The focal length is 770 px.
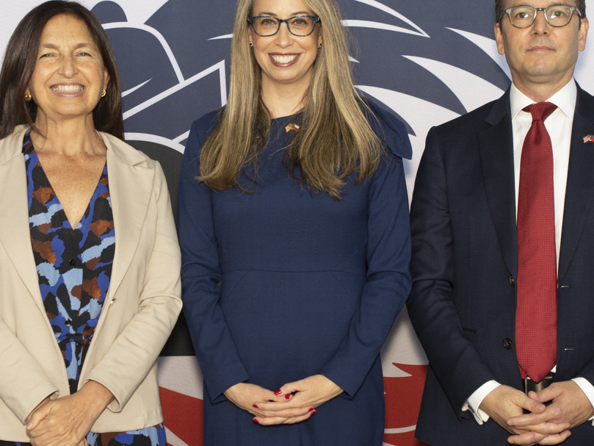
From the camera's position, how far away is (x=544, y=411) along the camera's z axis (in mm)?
1850

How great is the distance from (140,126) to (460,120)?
4.07 ft

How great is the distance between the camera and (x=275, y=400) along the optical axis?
1935 millimetres

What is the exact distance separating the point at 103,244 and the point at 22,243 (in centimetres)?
20

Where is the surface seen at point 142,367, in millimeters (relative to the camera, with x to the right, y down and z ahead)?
(-397, 368, 1978)

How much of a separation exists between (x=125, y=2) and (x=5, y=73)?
836mm

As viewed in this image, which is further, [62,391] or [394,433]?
[394,433]

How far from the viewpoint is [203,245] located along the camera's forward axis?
2097 mm

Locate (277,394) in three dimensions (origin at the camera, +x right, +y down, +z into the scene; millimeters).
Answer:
(-50, 430, 1945)

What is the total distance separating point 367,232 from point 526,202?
42 cm

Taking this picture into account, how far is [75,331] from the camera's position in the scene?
6.51 ft

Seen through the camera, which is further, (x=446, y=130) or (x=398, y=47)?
(x=398, y=47)

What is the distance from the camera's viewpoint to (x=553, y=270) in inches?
76.9

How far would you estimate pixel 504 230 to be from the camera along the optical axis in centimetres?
199

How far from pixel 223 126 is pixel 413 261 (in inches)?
25.2

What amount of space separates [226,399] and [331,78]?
90 centimetres

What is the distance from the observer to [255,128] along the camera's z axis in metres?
2.14

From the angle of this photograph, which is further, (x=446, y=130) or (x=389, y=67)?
(x=389, y=67)

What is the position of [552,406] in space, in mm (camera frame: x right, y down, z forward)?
(603, 433, 1847)

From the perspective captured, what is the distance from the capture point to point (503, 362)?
1951 millimetres

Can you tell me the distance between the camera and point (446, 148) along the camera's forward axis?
213cm
